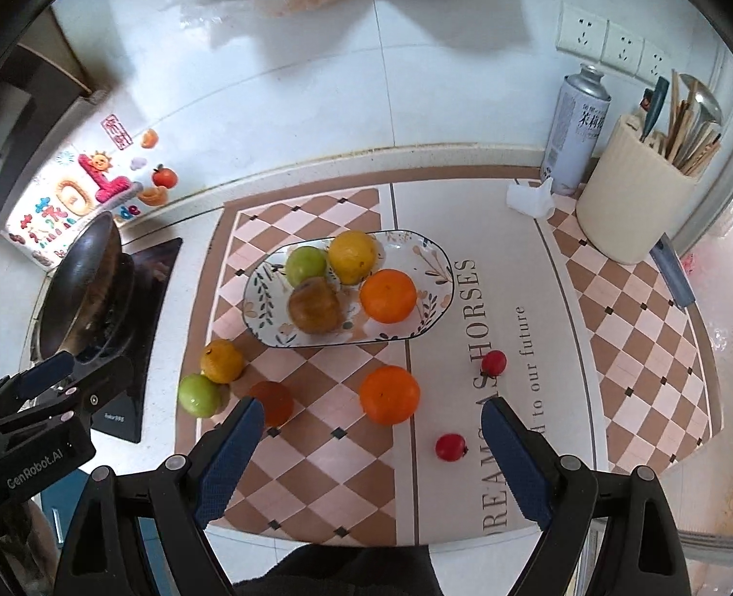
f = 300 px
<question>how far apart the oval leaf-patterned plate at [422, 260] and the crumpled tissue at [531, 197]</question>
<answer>~9.1 inches</answer>
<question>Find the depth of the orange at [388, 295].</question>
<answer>~12.7 inches</answer>
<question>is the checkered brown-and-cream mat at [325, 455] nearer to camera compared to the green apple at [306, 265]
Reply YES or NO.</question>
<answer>YES</answer>
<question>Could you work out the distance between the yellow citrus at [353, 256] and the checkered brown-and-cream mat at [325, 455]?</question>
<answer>~9.1 inches</answer>
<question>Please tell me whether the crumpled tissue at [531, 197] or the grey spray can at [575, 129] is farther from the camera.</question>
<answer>the crumpled tissue</answer>
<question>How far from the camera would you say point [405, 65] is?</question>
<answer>~13.0 inches</answer>
